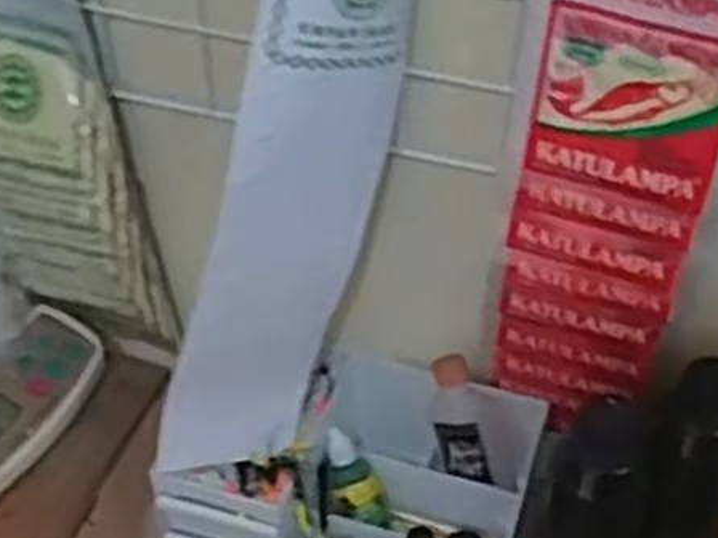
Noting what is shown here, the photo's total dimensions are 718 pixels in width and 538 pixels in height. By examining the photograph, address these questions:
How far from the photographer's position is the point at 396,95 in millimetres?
675

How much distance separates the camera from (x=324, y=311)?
0.741 m

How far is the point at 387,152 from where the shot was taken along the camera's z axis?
706 mm

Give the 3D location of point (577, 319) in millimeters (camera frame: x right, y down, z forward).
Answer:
(133, 30, 744)

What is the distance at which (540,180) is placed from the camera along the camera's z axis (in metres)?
0.676

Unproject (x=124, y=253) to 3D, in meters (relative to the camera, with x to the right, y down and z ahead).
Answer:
(-0.147, -0.008, 0.803)

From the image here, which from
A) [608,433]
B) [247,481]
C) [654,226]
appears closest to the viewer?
[654,226]

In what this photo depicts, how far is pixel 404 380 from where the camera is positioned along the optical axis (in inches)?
35.23

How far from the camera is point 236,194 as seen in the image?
0.658 metres

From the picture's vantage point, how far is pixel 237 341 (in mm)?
726

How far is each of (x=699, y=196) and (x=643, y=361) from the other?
154 millimetres

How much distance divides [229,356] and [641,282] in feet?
0.796

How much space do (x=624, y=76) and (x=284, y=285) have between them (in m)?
0.225

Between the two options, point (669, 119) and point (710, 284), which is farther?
point (710, 284)

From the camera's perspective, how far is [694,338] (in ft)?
2.620

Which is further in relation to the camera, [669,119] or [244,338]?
[244,338]

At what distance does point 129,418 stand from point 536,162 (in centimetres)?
35.3

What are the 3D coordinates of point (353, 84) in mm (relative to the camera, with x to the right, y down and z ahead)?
(-2, -93, 645)

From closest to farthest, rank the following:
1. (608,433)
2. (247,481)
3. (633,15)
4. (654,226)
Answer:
(633,15) < (654,226) < (608,433) < (247,481)

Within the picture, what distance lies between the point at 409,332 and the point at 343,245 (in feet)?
0.464

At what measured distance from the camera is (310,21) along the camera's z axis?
0.610 metres

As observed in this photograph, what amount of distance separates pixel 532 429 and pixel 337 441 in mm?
134

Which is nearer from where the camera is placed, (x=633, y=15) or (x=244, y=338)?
(x=633, y=15)
